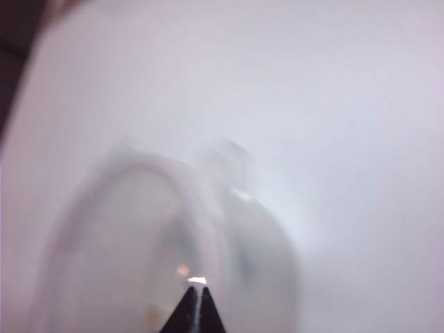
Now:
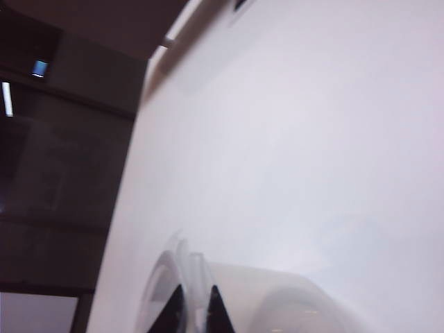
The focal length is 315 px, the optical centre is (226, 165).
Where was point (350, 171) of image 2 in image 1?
[280, 88]
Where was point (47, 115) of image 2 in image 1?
out of view
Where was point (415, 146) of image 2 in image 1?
[332, 67]
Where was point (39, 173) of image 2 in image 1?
out of view
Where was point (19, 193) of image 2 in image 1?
out of view
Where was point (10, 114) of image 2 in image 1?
out of view
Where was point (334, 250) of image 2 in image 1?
[261, 148]
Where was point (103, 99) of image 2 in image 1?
out of view
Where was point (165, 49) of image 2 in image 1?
out of view
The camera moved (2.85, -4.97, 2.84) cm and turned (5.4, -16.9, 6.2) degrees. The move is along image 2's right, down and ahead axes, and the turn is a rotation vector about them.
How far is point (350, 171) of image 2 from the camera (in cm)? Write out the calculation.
Same point in image 1: (280, 88)
Lens distortion: small
Corrected for the turn = (280, 88) rotated by (-5.4, 16.9, -6.2) degrees = (373, 102)
Parallax in y = 102 − 171 = -69 px
Pixels from centre = 102 − 165 = -63 px
Depth = (focal length × move down − pixels from centre × move ahead) / parallax = (315 × (-4.97) − (-63) × 2.84) / (-69) = (-1565.55 − (-178.92)) / (-69) = -1386.63 / (-69) = 20.1 cm
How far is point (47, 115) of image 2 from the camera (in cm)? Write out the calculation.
Same point in image 1: out of view, so can't triangulate
Estimated depth ≈ 270.2 cm
